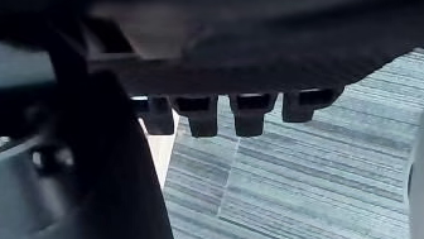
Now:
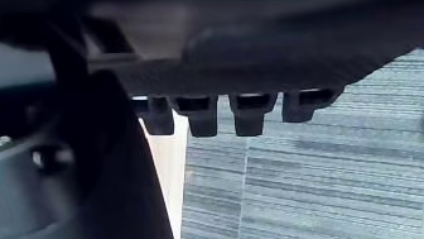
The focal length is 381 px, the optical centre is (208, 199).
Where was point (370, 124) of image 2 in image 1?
[372, 111]
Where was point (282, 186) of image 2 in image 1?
[273, 160]
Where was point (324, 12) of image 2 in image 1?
on the gripper
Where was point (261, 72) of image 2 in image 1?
on the gripper
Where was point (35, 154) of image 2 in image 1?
on the gripper
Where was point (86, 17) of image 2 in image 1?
on the gripper
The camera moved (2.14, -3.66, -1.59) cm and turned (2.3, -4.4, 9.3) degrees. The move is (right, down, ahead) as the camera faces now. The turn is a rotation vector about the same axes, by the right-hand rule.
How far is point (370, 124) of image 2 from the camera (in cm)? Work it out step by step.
Match in image 1: (372, 111)
Lens distortion: small
Corrected for the turn = (372, 111) rotated by (-2.3, 4.4, -9.3) degrees = (390, 96)
Shift in y = 96 - 124 = -28 px
Pixels from centre = 96 - 199 = -103 px
Depth = (focal length * move down - pixels from centre * move ahead) / shift = (381 * (-3.66) - (-103) * (-1.59)) / (-28) = (-1394.46 - 163.77) / (-28) = -1558.23 / (-28) = 55.7 cm
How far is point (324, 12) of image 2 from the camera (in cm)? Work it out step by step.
Match in image 1: it moves with the camera, so can't triangulate
Estimated depth: about 4.8 cm
